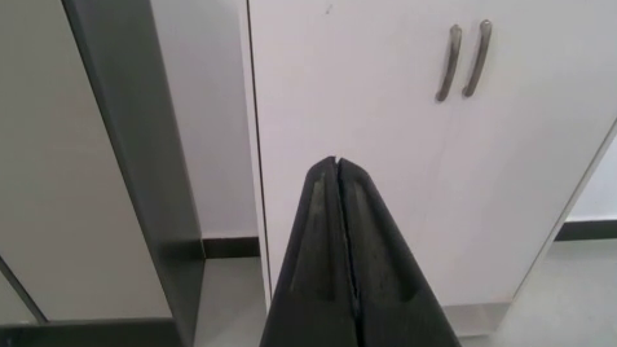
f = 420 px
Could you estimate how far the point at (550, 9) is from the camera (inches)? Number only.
17.8
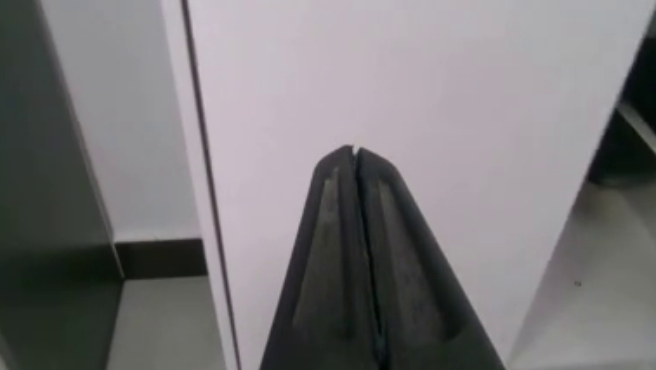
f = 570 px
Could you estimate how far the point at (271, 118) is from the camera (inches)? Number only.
12.1
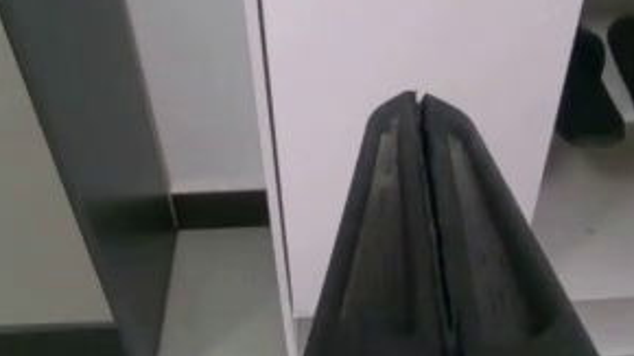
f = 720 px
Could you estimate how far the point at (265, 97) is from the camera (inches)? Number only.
21.8
